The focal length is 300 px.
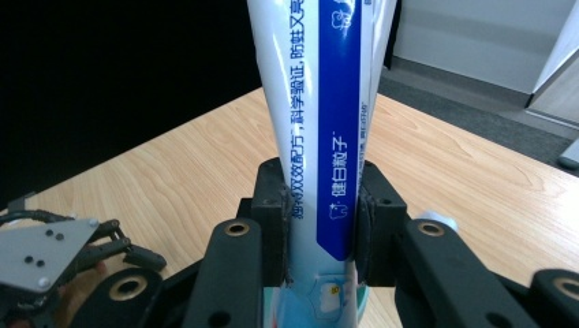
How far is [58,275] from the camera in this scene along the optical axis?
0.207m

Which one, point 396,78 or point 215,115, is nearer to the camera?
point 215,115

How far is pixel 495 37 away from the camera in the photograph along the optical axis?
1.290 m

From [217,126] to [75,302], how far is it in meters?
0.308

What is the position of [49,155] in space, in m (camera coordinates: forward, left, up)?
(0.649, 0.527, 0.019)

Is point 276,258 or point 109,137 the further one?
point 109,137

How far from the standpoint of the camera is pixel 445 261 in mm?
59

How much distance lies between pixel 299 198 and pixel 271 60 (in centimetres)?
3.7

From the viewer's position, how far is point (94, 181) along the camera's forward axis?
44.9 cm

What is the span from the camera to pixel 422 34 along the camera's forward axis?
1516 mm

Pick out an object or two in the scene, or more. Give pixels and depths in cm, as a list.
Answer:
- tube (321, 123): 7.4 cm

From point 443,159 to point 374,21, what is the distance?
36.9cm

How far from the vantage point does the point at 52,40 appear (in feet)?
1.858

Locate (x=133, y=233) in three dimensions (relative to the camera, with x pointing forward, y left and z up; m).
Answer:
(0.365, 0.192, -0.086)

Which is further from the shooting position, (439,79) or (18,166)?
(439,79)

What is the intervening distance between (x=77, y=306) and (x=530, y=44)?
5.401ft

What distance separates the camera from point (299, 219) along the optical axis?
0.082 meters

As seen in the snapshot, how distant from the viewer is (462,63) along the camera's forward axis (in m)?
1.446
